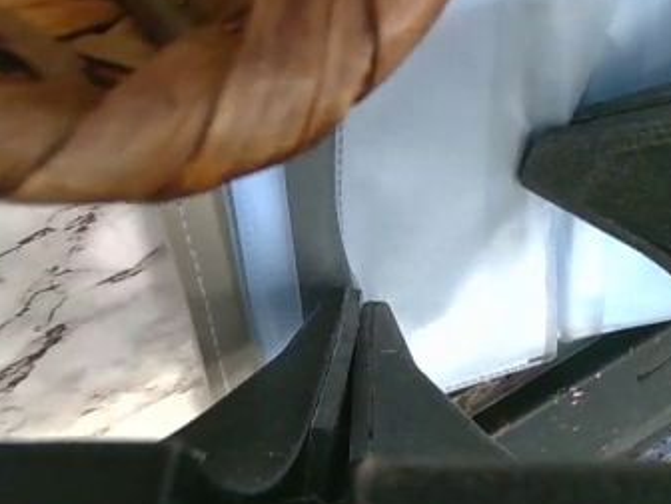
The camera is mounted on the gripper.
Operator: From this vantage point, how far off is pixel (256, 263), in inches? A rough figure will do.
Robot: approx. 6 in
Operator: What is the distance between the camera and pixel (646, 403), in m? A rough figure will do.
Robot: approx. 0.25 m
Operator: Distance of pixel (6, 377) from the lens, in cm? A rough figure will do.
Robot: approx. 14 cm
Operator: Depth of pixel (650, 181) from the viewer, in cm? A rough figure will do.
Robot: approx. 14 cm
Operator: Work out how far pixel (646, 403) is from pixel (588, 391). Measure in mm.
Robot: approx. 32 mm
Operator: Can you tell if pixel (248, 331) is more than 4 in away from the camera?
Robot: yes
